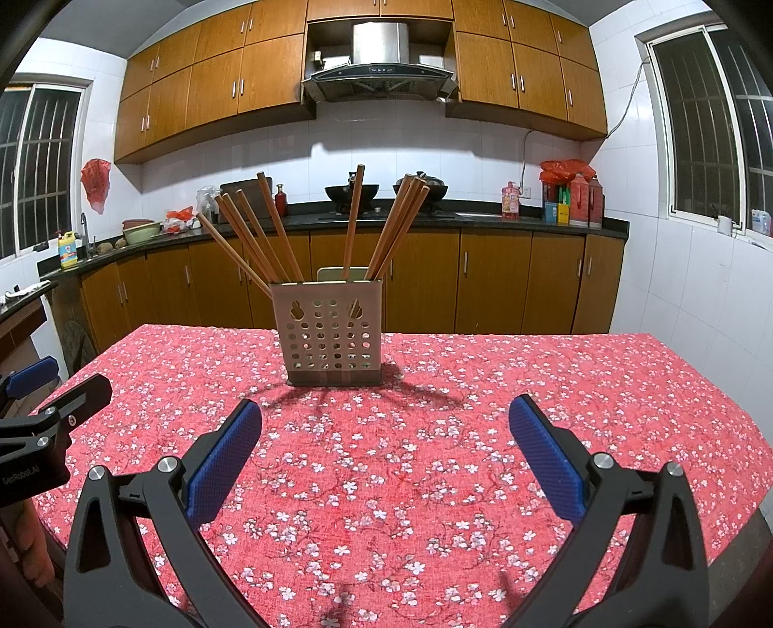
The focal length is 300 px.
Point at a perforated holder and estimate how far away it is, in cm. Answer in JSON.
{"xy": [328, 323], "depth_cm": 35.0}
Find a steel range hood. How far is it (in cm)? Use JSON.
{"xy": [379, 70], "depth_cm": 123.0}
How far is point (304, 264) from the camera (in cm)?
148.2
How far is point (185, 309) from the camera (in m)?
1.556
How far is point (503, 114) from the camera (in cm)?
150.9
